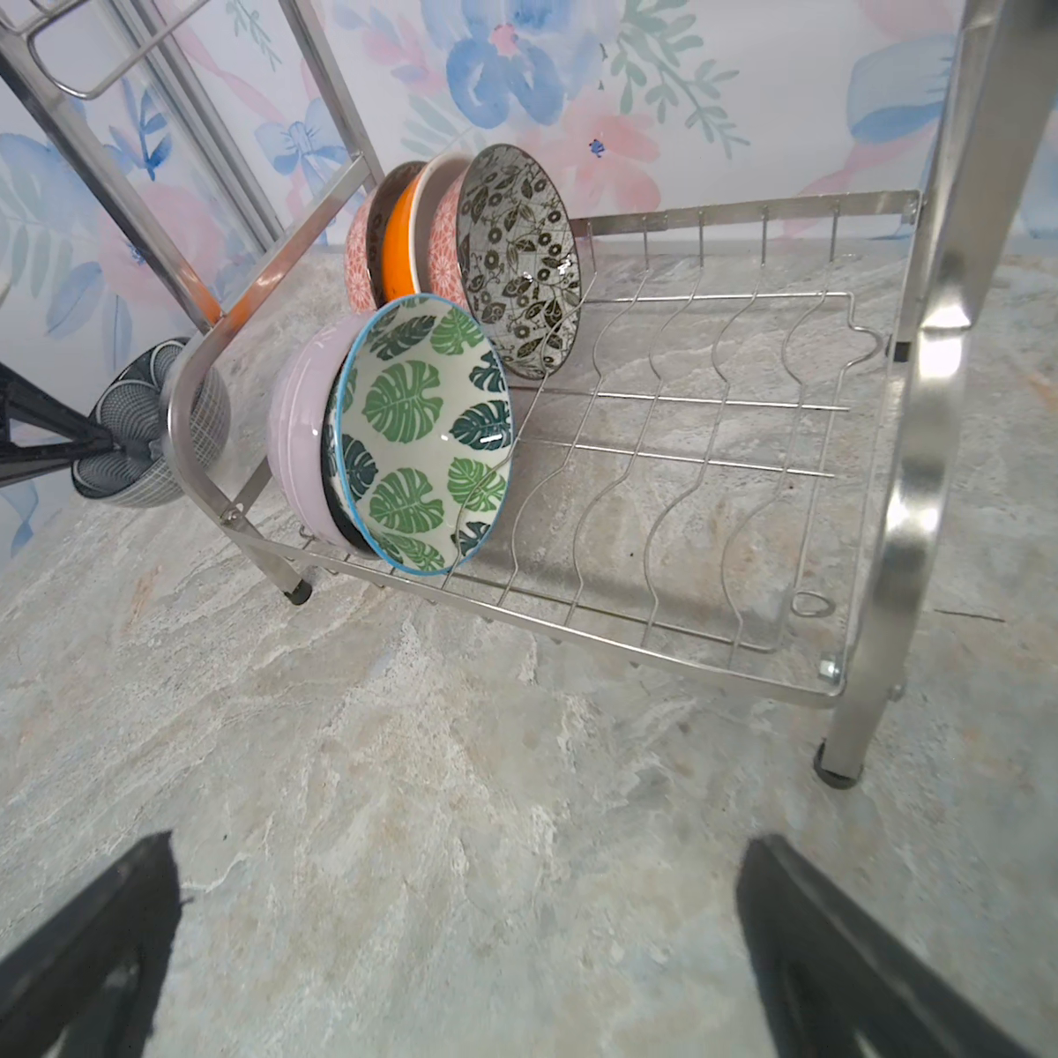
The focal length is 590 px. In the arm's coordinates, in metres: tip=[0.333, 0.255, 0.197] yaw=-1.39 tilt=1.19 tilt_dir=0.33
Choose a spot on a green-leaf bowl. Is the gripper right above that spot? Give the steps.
Green-leaf bowl: pixel (420, 431)
Spot straight below the gripper: (618, 973)
Error right in the picture ≈ -0.060 m
Error up in the picture ≈ 0.230 m
Picture right, in the arm's axes = (cos(yaw), sin(yaw)) = (cos(-1.39), sin(-1.39)) = (0.180, -0.984)
Picture up, in the arm's axes = (-sin(yaw), cos(yaw)) = (0.984, 0.180)
Move = error right × picture right + error up × picture up = -0.060 × (0.180, -0.984) + 0.230 × (0.984, 0.180) = (0.216, 0.100) m
New position = tip + move = (0.333, 0.255) + (0.216, 0.100) = (0.549, 0.355) m
Distance to move = √(0.216² + 0.100²) = 0.238 m
Lined up (within 0.02 m)? 0.238 ≥ 0.02, so no
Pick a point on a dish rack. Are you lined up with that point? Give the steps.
Dish rack: pixel (712, 412)
Spot straight below the gripper: (618, 973)
Error right in the picture ≈ 0.103 m
Error up in the picture ≈ 0.258 m
Picture right, in the arm's axes = (cos(yaw), sin(yaw)) = (cos(-1.39), sin(-1.39)) = (0.180, -0.984)
Picture up, in the arm's axes = (-sin(yaw), cos(yaw)) = (0.984, 0.180)
Move = error right × picture right + error up × picture up = 0.103 × (0.180, -0.984) + 0.258 × (0.984, 0.180) = (0.272, -0.055) m
New position = tip + move = (0.333, 0.255) + (0.272, -0.055) = (0.605, 0.200) m
Distance to move = √(0.272² + (-0.055)²) = 0.278 m
Lined up (within 0.02 m)? 0.278 ≥ 0.02, so no
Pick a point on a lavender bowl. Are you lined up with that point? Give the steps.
Lavender bowl: pixel (301, 431)
Spot straight below the gripper: (618, 973)
Error right in the picture ≈ -0.084 m
Error up in the picture ≈ 0.170 m
Picture right, in the arm's axes = (cos(yaw), sin(yaw)) = (cos(-1.39), sin(-1.39)) = (0.180, -0.984)
Picture up, in the arm's axes = (-sin(yaw), cos(yaw)) = (0.984, 0.180)
Move = error right × picture right + error up × picture up = -0.084 × (0.180, -0.984) + 0.170 × (0.984, 0.180) = (0.152, 0.113) m
New position = tip + move = (0.333, 0.255) + (0.152, 0.113) = (0.485, 0.368) m
Distance to move = √(0.152² + 0.113²) = 0.189 m
Lined up (within 0.02 m)? 0.189 ≥ 0.02, so no
